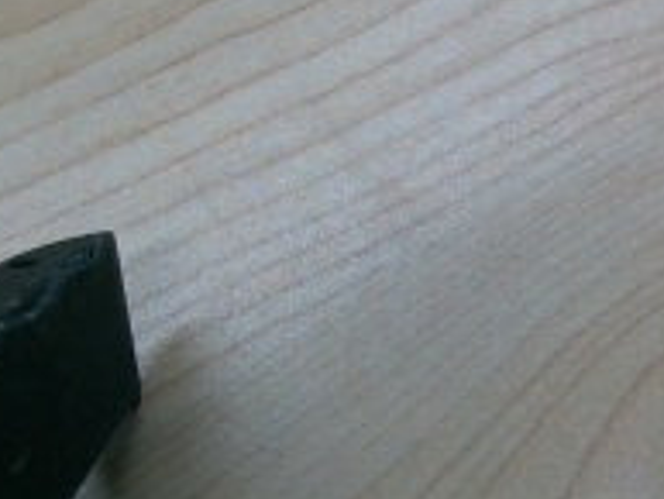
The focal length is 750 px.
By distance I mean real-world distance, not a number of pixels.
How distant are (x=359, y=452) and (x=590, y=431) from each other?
0.096 ft

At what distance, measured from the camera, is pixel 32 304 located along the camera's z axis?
7.4 centimetres

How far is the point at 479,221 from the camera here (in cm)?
10.4

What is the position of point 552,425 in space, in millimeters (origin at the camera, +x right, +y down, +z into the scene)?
(28, 22, 91)

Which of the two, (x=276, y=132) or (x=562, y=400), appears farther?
(x=276, y=132)

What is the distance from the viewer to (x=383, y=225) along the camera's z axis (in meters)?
0.105

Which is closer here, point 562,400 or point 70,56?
point 562,400

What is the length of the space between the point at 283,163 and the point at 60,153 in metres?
0.033

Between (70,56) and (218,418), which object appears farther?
(70,56)

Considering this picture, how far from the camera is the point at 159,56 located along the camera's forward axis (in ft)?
0.399

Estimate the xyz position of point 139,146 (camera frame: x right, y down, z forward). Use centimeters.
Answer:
(-2.8, -1.5, 11.5)

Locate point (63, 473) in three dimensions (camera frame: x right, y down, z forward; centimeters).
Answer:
(-2.6, 2.2, 7.5)

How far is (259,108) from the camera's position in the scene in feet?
0.379

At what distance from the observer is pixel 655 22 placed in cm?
11.6

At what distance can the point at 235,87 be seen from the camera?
11.8 centimetres

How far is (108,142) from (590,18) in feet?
0.254

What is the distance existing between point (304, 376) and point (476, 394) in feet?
0.074

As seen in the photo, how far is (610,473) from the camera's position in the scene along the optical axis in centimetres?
8.8

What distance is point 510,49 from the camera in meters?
0.116

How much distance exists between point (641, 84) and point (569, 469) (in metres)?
0.061
